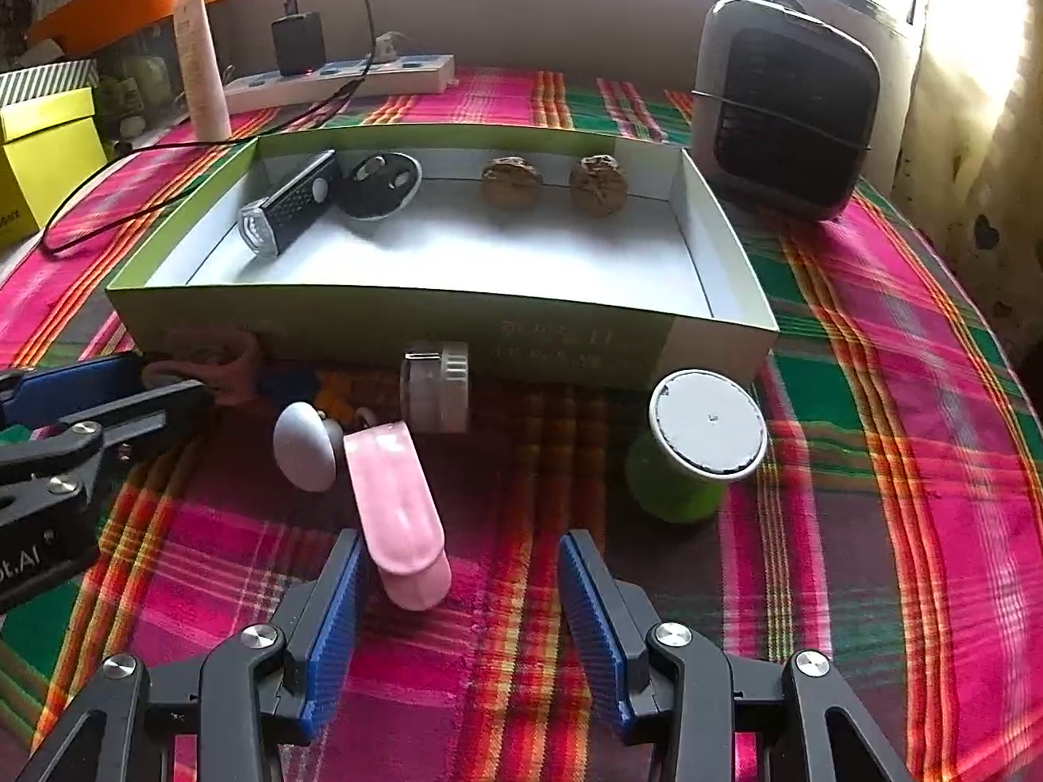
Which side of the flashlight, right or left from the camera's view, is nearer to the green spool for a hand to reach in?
right
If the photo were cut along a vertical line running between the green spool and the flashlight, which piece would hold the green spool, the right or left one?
right
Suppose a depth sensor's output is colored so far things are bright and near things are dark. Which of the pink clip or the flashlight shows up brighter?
the flashlight
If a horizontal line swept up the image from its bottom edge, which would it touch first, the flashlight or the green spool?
the green spool
